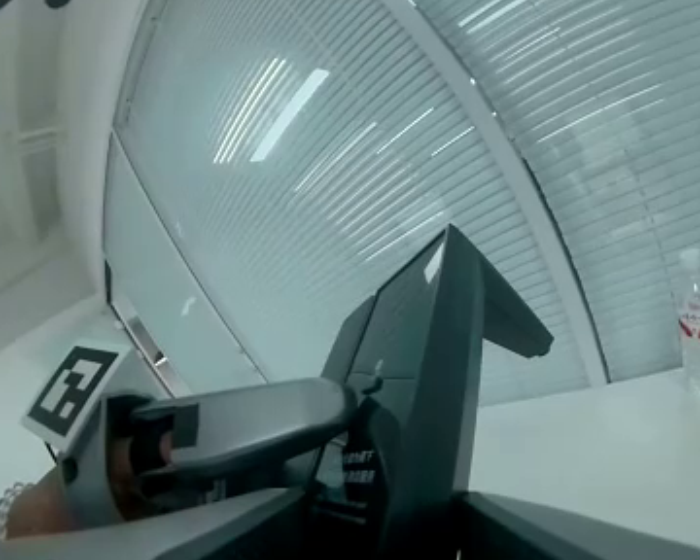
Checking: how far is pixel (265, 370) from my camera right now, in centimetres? ~110.1 cm
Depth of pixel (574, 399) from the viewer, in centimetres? ~43.2 cm
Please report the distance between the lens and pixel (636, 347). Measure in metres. ~0.379 m
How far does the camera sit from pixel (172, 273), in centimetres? ~126.5 cm
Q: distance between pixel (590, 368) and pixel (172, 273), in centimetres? ~151.1 cm
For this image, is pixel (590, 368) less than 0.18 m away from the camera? no
